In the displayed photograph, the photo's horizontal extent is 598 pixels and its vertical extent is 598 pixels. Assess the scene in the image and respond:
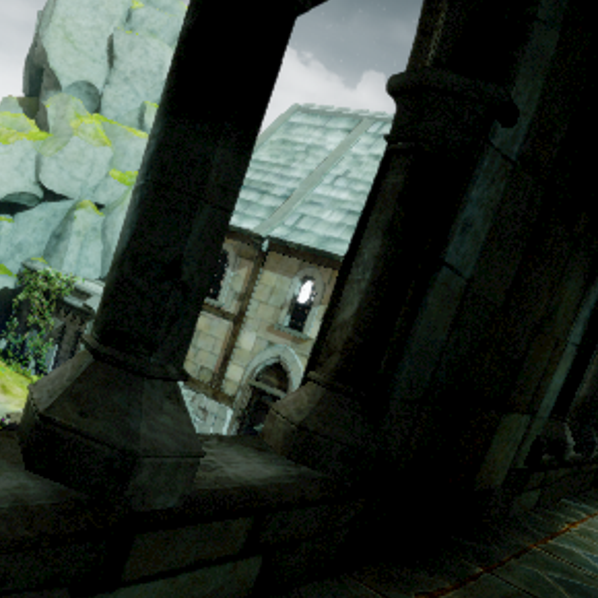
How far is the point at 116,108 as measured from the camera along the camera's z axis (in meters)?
32.3

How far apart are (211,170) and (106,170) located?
30.7 m

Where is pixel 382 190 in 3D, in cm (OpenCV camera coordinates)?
(24, -32, 212)

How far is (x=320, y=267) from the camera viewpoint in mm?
22497

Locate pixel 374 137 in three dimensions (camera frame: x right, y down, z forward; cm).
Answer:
(258, -587, 2626)

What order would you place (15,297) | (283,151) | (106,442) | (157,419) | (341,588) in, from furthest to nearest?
(15,297) > (283,151) > (341,588) > (157,419) > (106,442)

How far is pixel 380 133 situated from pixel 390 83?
24.9 m

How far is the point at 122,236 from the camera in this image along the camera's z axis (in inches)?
51.8

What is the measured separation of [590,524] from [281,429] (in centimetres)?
358

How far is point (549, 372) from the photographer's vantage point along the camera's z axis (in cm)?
362

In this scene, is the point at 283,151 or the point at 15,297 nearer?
the point at 283,151

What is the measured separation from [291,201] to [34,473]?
23.7m

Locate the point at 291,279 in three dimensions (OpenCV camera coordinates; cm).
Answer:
(-39, -57, 2299)

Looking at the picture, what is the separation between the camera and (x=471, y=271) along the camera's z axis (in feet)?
7.47

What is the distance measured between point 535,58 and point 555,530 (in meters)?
3.02

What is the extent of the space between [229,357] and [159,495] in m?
22.6

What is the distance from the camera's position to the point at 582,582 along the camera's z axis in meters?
3.19

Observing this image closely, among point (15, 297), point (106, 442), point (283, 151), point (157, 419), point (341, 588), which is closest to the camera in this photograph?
point (106, 442)

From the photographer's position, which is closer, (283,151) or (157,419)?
(157,419)

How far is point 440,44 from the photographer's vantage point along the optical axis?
2033 mm

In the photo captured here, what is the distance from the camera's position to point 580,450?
17.9 ft

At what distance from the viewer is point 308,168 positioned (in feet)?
85.2
